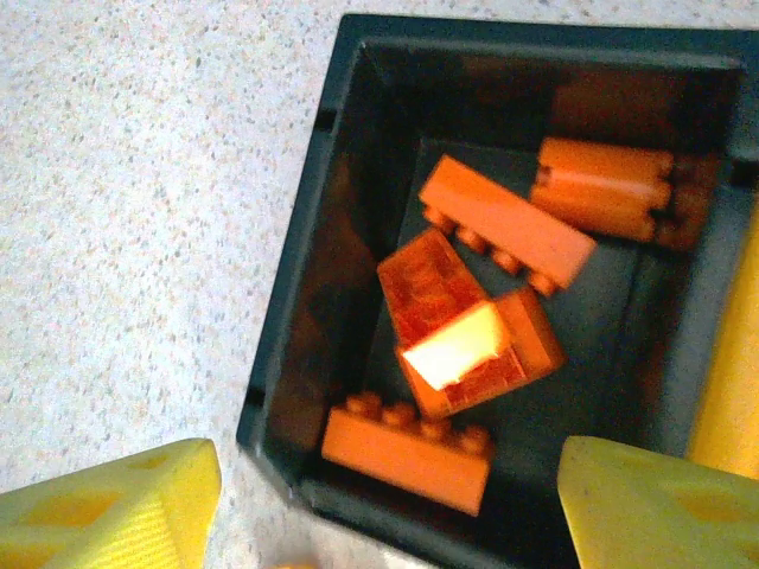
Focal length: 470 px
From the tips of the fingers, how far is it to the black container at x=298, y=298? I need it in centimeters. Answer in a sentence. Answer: I'd put it at 6.6 cm.
